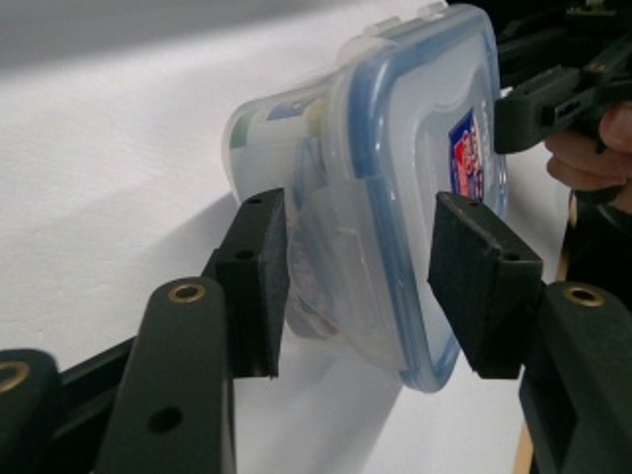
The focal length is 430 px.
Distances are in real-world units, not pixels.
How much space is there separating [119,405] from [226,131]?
0.108 metres

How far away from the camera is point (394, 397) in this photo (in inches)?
6.29

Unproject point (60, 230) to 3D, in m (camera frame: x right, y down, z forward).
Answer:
(-0.069, -0.002, 0.118)

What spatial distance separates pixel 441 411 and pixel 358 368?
4.5cm

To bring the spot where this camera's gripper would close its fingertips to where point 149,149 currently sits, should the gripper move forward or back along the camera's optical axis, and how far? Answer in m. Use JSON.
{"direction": "forward", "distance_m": 0.034}

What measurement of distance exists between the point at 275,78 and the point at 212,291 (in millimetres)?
153

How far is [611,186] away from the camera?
24.0 cm

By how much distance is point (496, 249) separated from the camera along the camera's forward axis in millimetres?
80

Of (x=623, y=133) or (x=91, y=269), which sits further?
(x=623, y=133)

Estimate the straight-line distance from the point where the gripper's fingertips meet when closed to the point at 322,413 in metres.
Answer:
0.063

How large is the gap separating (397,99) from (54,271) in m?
0.097

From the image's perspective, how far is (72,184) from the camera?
12.5 cm

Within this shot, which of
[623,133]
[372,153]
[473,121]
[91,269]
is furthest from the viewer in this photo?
[623,133]

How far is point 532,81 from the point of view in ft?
0.553

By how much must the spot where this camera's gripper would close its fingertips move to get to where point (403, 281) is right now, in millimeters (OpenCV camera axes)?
(7, 9, -8)

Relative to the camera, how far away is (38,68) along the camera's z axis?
0.135 metres

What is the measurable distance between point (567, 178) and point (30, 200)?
26.3cm

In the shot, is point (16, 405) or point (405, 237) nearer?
point (16, 405)

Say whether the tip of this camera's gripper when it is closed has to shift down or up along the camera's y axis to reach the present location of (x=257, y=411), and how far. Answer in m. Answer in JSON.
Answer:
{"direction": "down", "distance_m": 0.050}

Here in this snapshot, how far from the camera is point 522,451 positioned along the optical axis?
0.191 metres

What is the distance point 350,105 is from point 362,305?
0.167ft

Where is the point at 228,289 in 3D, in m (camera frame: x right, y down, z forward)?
(-0.016, 0.010, 0.081)

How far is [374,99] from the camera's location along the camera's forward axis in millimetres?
94

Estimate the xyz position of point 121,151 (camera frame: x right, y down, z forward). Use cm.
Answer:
(-6.2, -2.7, 13.9)

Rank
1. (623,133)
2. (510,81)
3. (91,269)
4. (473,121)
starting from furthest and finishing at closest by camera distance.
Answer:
(510,81), (623,133), (473,121), (91,269)

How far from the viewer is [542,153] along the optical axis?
1.322ft

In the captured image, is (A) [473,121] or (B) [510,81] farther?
(B) [510,81]
